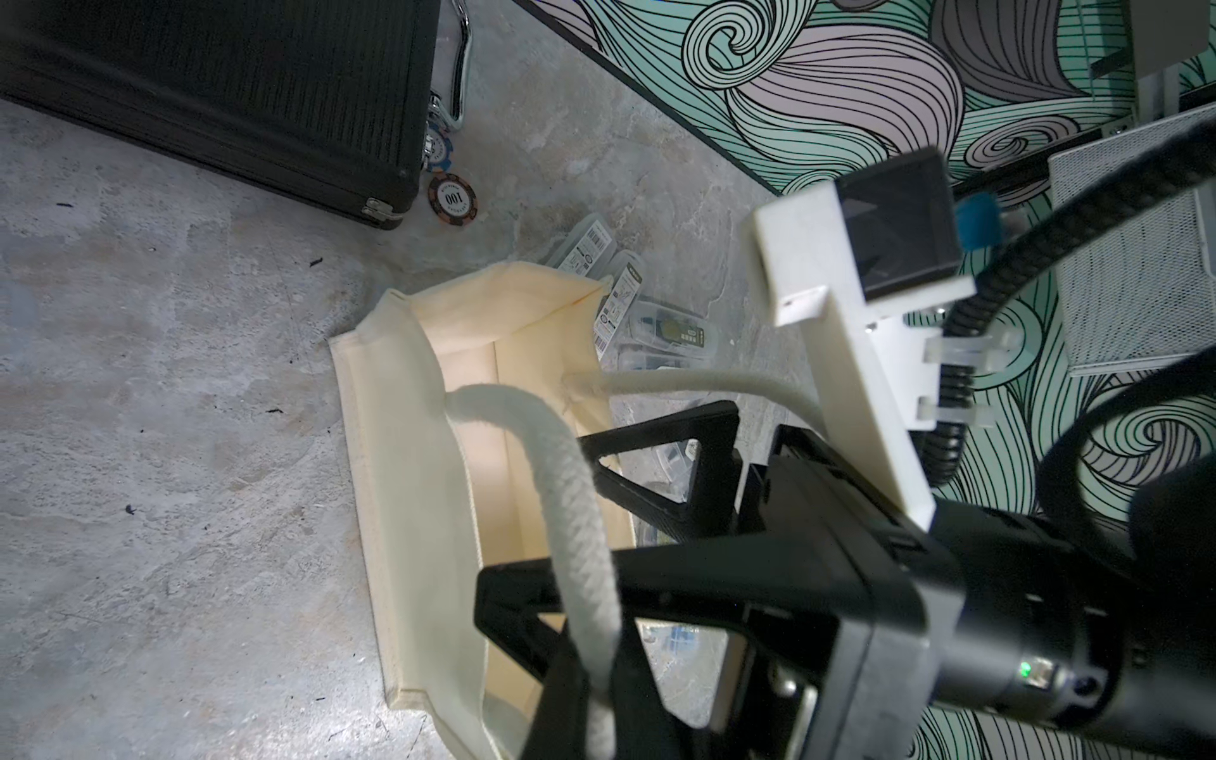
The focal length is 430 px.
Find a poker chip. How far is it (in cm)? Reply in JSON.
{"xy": [449, 194], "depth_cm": 35.4}
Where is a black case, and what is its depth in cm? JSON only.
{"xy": [276, 90], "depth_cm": 23.9}
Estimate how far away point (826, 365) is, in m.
0.125
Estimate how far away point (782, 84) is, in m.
0.544
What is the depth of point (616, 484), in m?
0.210
